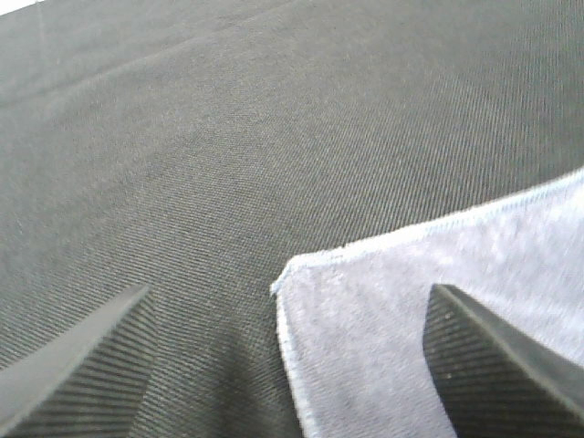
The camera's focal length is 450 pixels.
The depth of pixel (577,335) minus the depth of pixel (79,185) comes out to -12.1 cm.
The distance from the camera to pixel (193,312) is 21.8 cm.
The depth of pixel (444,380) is 11.0 cm.
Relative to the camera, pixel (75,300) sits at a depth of 23.6 cm.
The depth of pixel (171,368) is 20.0 cm.
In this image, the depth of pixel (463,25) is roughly 35.3 cm.
